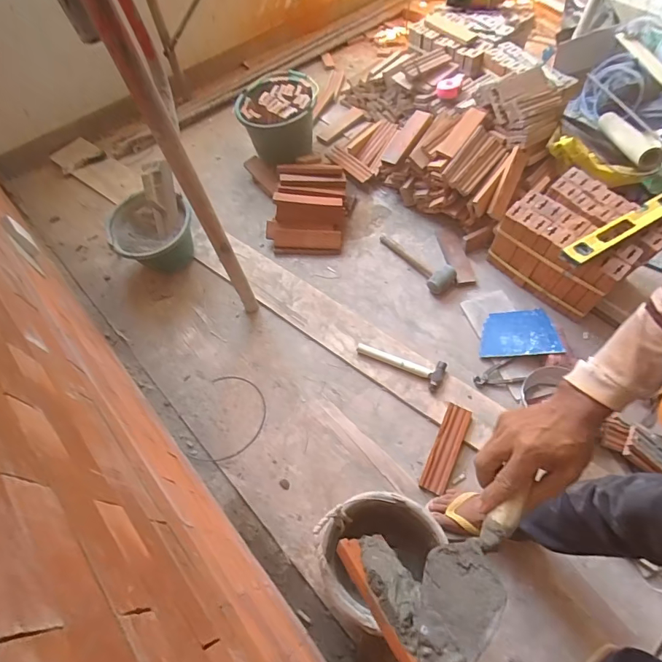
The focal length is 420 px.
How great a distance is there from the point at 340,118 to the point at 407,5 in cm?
90.5

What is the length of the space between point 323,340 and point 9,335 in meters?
0.821

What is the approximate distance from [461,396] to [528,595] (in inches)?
18.58

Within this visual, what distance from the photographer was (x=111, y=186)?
1.627 meters

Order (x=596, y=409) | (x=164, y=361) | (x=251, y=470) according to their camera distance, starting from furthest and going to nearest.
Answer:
(x=164, y=361) → (x=251, y=470) → (x=596, y=409)

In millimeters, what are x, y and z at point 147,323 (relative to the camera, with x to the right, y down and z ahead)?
(-583, -24, 1325)

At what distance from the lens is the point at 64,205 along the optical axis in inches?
61.29

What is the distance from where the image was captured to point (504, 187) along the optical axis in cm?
134.2

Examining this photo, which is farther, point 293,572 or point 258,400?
point 258,400

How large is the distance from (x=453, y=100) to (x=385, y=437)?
1.207m

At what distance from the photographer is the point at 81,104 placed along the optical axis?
1600 millimetres

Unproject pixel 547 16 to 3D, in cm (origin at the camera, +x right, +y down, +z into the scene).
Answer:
(104.3, -151.2, 200.3)

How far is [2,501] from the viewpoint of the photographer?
0.935ft

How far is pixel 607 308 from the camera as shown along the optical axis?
1215mm

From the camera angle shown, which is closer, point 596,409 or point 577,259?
point 596,409

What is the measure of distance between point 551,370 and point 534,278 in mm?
301

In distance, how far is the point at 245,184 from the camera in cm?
162.0

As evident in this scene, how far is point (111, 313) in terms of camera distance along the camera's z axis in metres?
1.334

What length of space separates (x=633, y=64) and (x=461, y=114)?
2.291 ft

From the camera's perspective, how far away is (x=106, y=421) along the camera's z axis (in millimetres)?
659

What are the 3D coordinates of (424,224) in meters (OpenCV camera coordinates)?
(0.328, -0.374, 1.458)

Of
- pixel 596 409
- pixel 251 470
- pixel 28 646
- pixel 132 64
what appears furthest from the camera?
pixel 251 470

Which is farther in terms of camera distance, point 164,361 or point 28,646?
point 164,361
